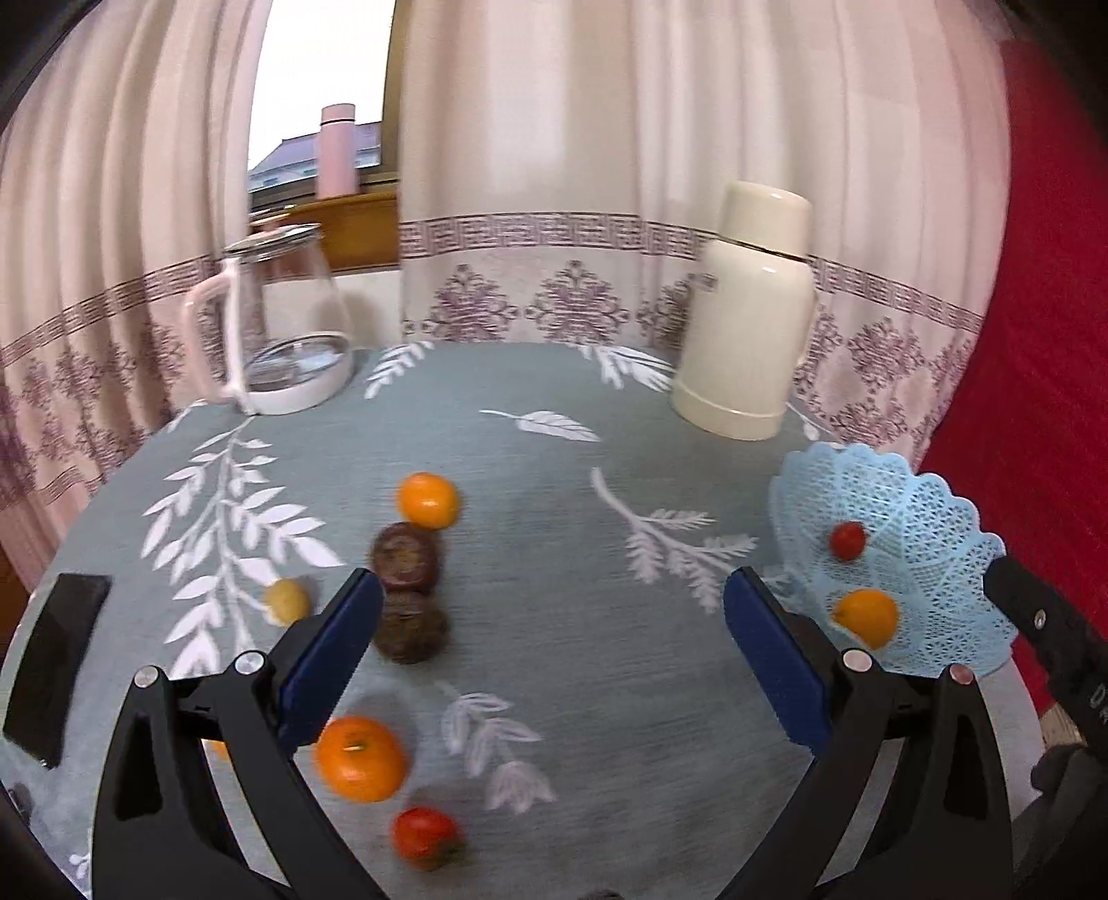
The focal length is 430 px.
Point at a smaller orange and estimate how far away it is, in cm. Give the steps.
Location: (429, 501)
Opposite edges: (396, 491), (460, 509)
Apparent size = sqrt((460 - 396)**2 + (509 - 491)**2) = 66 px
True size ~ 4.3 cm
Distance from the camera = focal length * true size / apparent size = 430 * 4.3 / 66 = 28.0 cm
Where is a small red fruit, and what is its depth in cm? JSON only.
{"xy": [848, 536], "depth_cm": 24.0}
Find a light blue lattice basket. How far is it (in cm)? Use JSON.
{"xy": [856, 489], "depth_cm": 27.6}
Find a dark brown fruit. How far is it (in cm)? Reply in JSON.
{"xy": [413, 629], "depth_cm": 18.4}
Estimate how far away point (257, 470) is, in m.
0.301
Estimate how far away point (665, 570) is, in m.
0.247
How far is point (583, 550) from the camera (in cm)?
25.9
